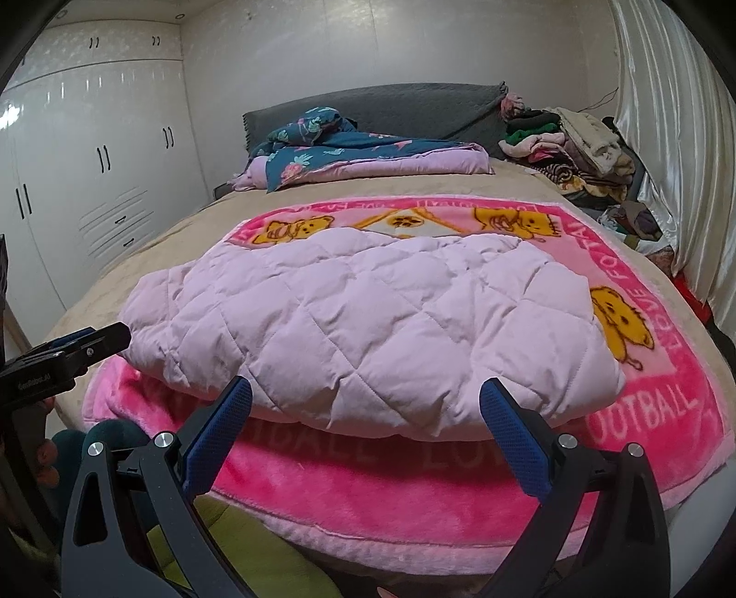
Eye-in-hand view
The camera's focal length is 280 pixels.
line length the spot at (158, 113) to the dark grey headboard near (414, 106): 2.3 metres
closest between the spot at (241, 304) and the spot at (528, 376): the spot at (528, 376)
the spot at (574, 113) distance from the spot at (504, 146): 0.6 metres
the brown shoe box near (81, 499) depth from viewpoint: no brown shoe box in this image
